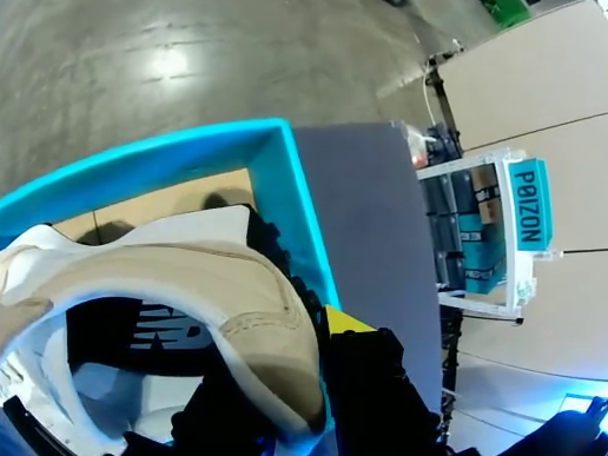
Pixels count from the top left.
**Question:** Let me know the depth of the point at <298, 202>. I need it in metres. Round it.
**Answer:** Estimated at 0.19 m.

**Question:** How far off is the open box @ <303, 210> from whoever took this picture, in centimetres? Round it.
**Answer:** Somewhere near 19 cm.

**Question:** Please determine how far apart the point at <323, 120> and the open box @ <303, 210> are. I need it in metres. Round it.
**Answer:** 1.22 m or so.

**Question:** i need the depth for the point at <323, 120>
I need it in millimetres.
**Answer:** 1268 mm, roughly.

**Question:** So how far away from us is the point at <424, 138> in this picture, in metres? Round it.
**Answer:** Looks like 1.25 m.

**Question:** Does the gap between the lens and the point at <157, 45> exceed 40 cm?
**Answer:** yes

